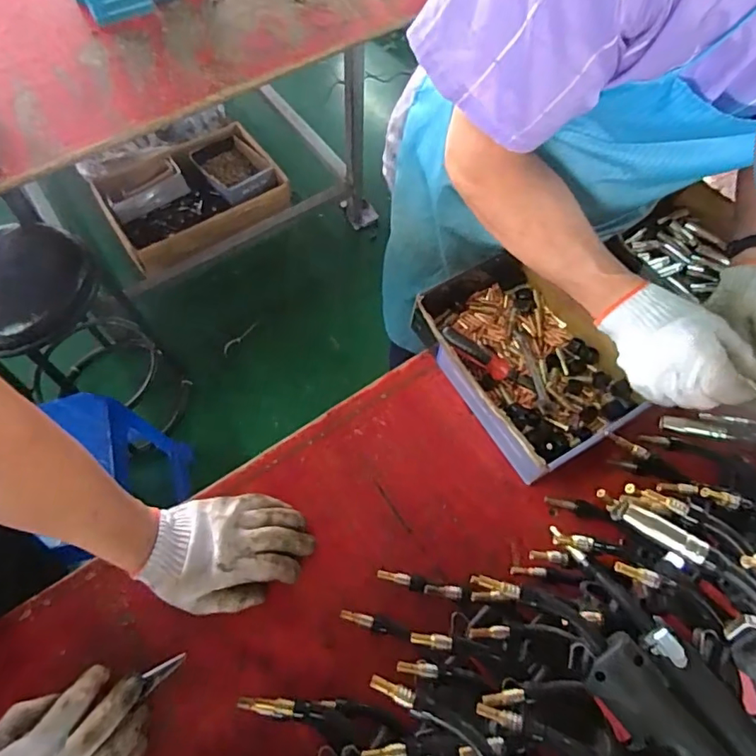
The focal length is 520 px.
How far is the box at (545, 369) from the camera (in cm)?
62.8
